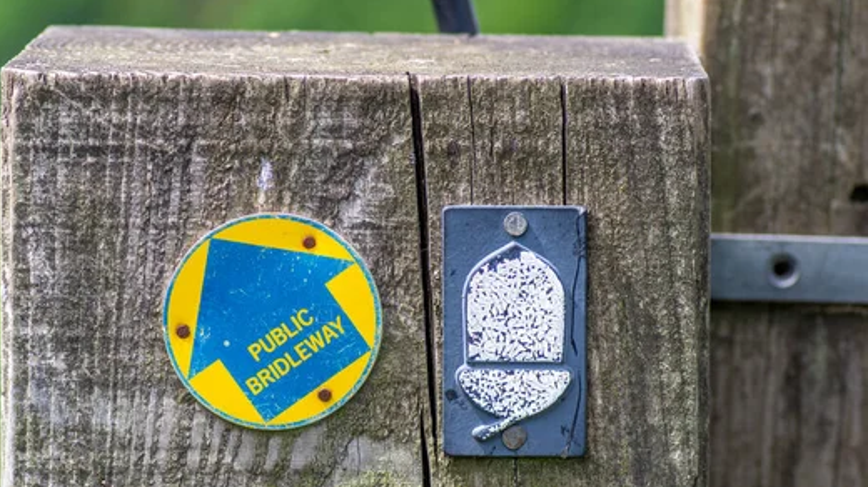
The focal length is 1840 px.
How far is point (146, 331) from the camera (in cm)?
64.6
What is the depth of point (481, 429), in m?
0.652
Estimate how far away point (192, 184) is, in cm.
64.3
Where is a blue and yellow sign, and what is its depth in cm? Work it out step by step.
Location: (272, 321)
Endpoints: (169, 291), (376, 352)
Span in the image = √((376 − 169)² + (352 − 291)²) = 216 px
True span ≈ 7.6 cm
Depth = focal length × true span / span in the image = 1840 × 7.6 / 216 = 64.7 cm
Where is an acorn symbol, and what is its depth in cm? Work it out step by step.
Location: (513, 337)
Endpoints: (508, 427), (516, 244)
Span in the image = √((516 − 508)² + (427 − 244)²) = 183 px
True span ≈ 6.5 cm
Depth = focal length × true span / span in the image = 1840 × 6.5 / 183 = 65.4 cm
